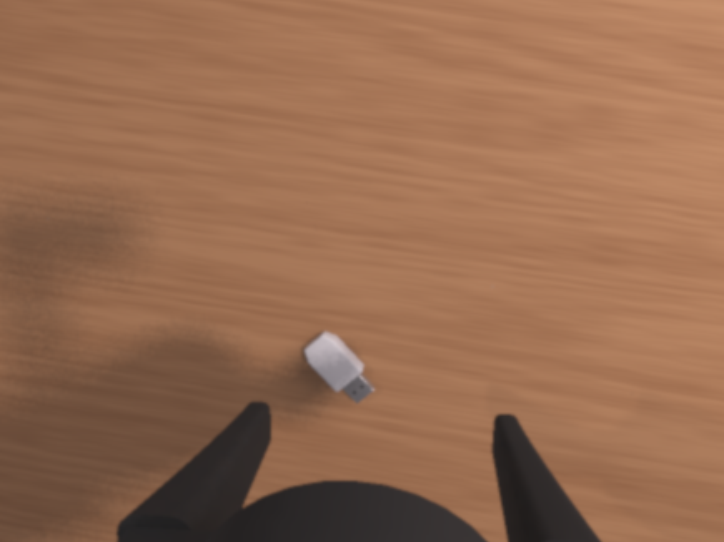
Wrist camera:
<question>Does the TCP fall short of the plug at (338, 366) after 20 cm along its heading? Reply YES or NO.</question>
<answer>NO</answer>
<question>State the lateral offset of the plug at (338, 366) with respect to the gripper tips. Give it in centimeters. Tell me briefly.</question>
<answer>Roughly 3.1 cm left for the plug at (338, 366).</answer>
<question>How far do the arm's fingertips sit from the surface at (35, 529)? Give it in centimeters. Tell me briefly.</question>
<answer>That's about 28.1 cm.</answer>
